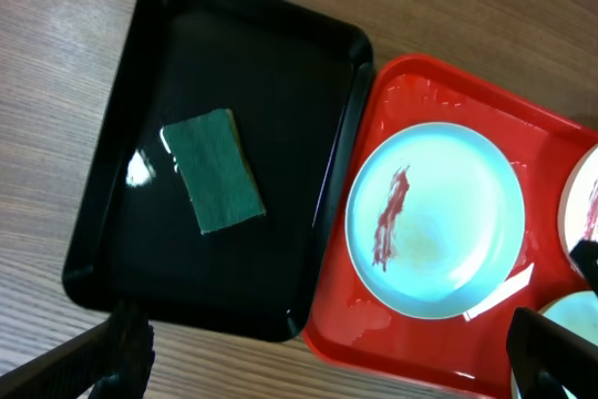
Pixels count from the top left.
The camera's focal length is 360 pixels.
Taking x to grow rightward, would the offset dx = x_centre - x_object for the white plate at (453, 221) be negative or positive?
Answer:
Negative
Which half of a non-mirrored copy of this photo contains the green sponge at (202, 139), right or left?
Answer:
Left
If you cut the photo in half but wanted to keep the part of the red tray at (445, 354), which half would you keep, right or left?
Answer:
Right
